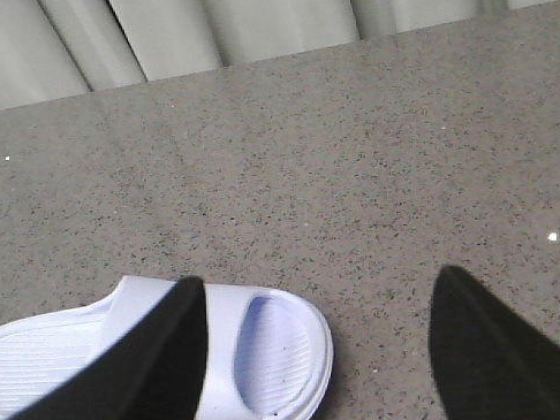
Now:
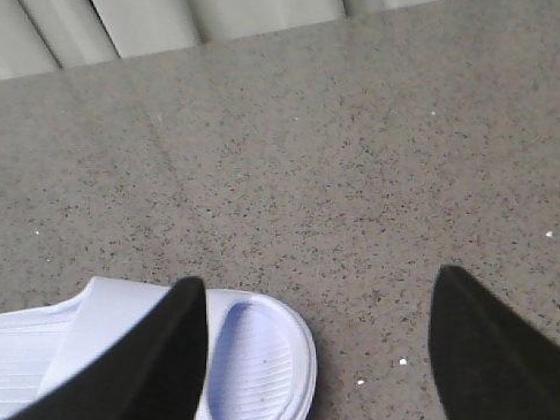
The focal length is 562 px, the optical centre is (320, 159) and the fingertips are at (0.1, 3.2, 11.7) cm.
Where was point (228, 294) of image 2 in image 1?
[247, 289]
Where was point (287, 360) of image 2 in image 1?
[305, 345]
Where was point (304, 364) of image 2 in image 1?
[321, 350]
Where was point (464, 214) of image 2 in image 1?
[473, 220]
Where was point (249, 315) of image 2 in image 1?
[268, 308]
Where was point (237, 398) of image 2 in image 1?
[261, 382]
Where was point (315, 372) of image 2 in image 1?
[331, 357]
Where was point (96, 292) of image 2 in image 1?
[127, 291]
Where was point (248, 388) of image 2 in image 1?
[270, 372]
